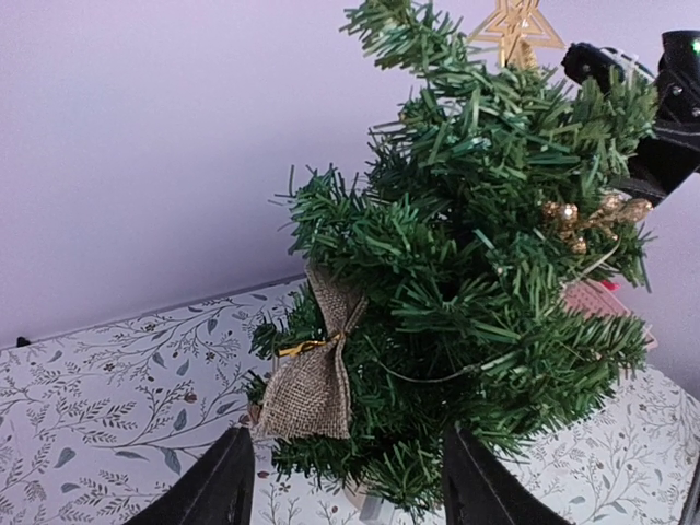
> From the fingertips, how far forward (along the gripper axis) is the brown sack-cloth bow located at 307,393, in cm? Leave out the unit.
5.2
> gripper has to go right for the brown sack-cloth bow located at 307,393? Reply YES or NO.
NO
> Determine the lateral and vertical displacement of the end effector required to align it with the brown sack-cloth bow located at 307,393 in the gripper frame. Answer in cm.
left by 1.8, down by 3.3
